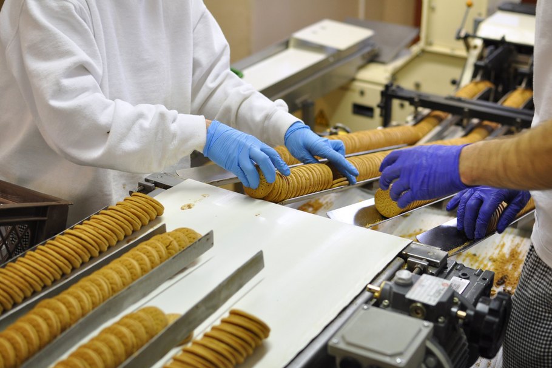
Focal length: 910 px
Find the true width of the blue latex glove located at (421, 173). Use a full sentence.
The physical width of the blue latex glove located at (421, 173) comes out to 9 centimetres.
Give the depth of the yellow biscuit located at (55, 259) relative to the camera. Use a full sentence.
Relative to the camera, the yellow biscuit located at (55, 259) sits at a depth of 141 centimetres.
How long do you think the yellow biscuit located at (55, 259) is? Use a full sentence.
The length of the yellow biscuit located at (55, 259) is about 6 centimetres.
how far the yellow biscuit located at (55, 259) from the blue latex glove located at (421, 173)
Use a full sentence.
The distance of the yellow biscuit located at (55, 259) from the blue latex glove located at (421, 173) is about 62 centimetres.
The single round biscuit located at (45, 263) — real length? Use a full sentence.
The estimated length of the single round biscuit located at (45, 263) is 6 centimetres.
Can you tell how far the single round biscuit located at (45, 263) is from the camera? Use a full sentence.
In this image, the depth of the single round biscuit located at (45, 263) is roughly 141 centimetres.
